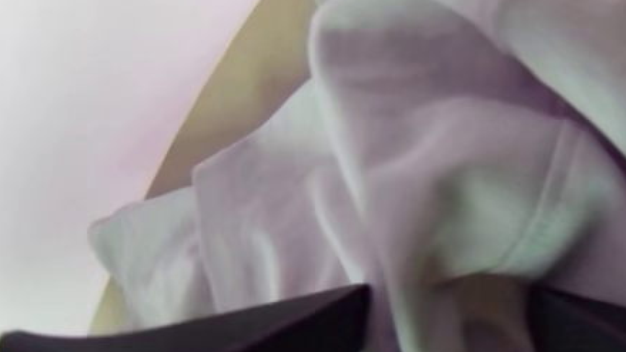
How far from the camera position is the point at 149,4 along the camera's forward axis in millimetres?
226

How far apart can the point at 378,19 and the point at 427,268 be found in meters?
0.064

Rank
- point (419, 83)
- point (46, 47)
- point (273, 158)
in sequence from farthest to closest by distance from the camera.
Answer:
point (46, 47), point (273, 158), point (419, 83)

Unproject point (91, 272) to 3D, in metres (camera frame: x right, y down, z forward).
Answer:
(-0.202, 0.083, 0.401)

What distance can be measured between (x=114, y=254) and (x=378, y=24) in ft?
0.653

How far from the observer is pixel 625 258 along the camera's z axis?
0.080m

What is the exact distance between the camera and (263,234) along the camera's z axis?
6.27 inches

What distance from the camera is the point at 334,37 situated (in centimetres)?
12.5

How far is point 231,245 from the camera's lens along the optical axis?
168mm

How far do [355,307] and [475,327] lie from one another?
0.088ft

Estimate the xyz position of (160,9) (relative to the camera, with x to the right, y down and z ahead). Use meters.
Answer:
(-0.081, -0.082, 0.231)

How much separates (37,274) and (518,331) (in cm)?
39.6

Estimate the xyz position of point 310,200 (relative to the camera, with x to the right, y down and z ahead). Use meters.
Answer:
(-0.001, 0.007, 0.149)

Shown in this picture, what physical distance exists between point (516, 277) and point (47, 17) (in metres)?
0.227

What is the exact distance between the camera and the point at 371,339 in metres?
0.103

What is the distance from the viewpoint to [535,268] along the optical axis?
9.2 cm

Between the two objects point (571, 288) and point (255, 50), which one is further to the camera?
point (255, 50)

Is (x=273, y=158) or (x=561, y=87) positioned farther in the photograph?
(x=273, y=158)

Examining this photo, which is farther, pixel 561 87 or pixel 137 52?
pixel 137 52

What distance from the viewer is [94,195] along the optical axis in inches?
12.82

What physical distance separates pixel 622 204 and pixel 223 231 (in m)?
0.131

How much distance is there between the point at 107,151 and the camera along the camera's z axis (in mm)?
297

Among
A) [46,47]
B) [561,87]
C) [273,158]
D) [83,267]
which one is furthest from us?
[83,267]
